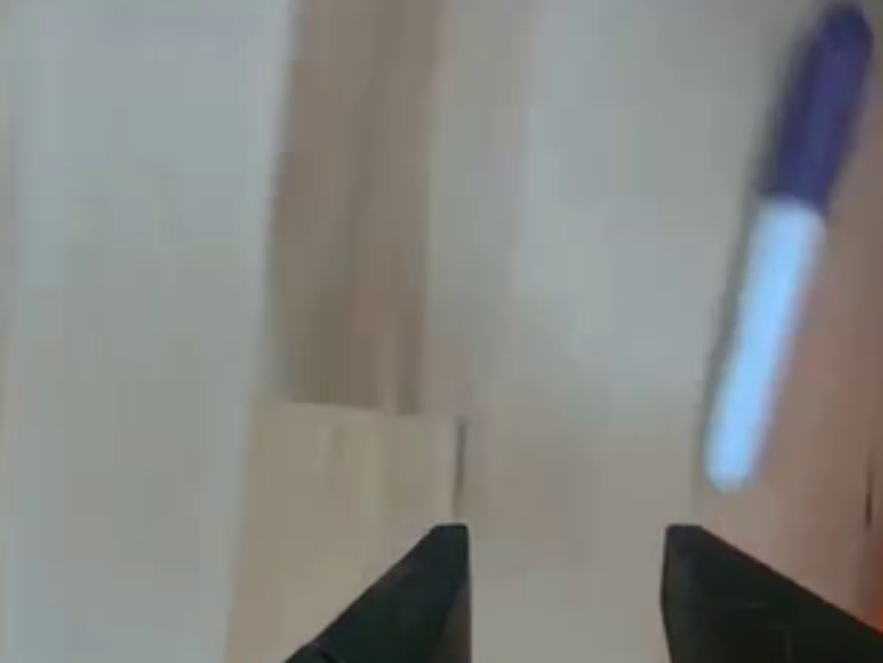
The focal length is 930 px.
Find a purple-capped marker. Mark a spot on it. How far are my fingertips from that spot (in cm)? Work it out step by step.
Where the fingertips would meet: pixel (568, 554), depth ≈ 10.9 cm
Purple-capped marker: pixel (827, 90), depth ≈ 16.3 cm
Forward = object depth - fingertip depth = 16.3 - 10.9 = 5.4 cm
Right of the fingertips ≈ 5.1 cm
Down from the fingertips ≈ -7.2 cm
Straight-line distance = √(forward² + right² + down²) = √(5.4² + 5.1² + (-7.2)²) = 10.3 cm
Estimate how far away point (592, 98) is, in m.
0.169
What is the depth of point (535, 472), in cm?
17.3
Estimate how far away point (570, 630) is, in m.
0.175
